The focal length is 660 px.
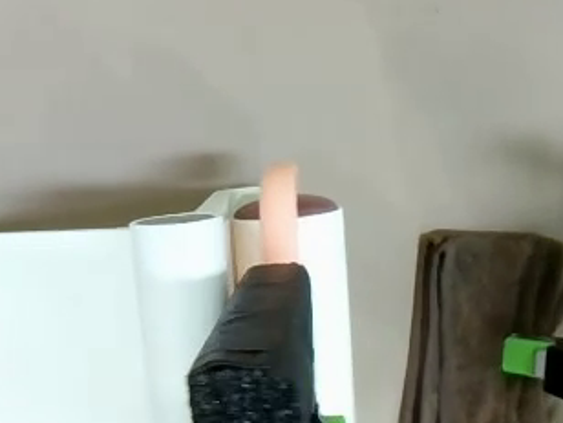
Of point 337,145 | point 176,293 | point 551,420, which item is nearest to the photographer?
point 176,293

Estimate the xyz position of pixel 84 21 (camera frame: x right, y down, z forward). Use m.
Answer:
(-0.076, -0.076, 0.246)

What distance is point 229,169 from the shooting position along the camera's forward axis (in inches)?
11.32

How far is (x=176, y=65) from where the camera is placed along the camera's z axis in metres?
0.27

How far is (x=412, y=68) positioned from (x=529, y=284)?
16.7 cm

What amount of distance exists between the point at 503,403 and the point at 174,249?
316mm

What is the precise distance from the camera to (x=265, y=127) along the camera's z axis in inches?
11.72

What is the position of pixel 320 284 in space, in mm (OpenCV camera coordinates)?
(15, 27, 241)

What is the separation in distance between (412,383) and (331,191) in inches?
4.88

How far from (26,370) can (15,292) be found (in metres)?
0.03

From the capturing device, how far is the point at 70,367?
0.661 ft

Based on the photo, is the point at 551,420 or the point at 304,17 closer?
the point at 304,17

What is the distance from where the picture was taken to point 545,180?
435 mm

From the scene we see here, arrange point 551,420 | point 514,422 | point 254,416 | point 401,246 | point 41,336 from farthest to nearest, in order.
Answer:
1. point 551,420
2. point 514,422
3. point 401,246
4. point 41,336
5. point 254,416

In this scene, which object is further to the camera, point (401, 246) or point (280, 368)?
point (401, 246)

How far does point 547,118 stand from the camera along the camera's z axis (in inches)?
17.04

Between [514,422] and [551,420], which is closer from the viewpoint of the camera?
[514,422]

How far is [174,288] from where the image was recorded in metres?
0.17

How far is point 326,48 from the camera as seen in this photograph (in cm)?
31.6

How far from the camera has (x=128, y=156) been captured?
0.26 meters

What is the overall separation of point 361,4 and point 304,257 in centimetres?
15.6

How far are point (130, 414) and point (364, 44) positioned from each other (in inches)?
8.69

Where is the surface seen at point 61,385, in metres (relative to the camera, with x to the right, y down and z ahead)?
(-0.073, 0.056, 0.204)
